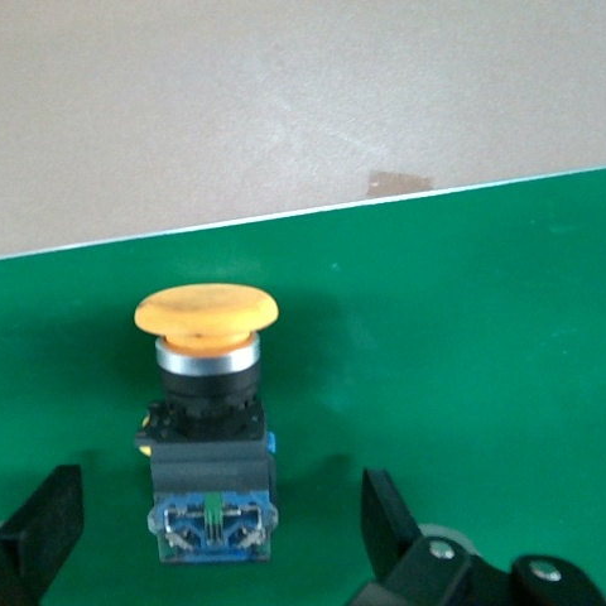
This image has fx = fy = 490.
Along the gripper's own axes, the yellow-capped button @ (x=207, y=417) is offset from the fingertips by zero centimetres left, three centimetres up and three centimetres back.
